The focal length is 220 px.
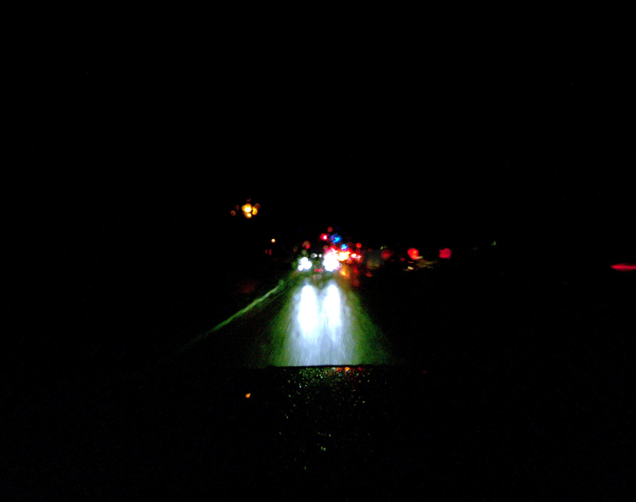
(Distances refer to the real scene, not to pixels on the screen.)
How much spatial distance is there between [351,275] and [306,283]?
4.22m

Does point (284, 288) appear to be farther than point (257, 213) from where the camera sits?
No

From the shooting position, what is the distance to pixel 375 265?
25.4m

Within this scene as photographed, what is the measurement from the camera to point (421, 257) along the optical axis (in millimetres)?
12051

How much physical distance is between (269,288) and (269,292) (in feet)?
2.22

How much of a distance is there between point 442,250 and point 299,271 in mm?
10866

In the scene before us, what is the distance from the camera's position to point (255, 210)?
2187cm

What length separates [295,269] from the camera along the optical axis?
1952 cm

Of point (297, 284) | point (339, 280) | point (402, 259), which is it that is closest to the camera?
point (297, 284)

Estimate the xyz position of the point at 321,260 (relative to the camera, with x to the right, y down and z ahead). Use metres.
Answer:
(0.12, 0.49, 14.86)

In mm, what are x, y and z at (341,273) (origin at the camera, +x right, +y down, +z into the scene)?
(1667, 1517, 16857)

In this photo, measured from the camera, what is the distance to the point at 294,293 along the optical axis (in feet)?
30.2

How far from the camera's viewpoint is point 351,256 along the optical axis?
26.8m

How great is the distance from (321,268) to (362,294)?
18.9 ft

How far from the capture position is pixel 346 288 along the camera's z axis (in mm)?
10046

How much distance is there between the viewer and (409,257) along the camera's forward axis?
12.9 meters

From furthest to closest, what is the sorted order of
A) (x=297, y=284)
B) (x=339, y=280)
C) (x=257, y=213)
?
(x=257, y=213) > (x=339, y=280) > (x=297, y=284)

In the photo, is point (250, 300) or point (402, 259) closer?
point (250, 300)

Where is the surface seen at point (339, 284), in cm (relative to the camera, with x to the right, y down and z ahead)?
(103, 157, 1118)

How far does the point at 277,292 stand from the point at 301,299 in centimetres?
180

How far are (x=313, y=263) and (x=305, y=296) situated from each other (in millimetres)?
5060

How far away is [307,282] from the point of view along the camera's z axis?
12.1 meters

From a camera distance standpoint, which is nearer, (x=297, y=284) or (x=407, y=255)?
(x=297, y=284)
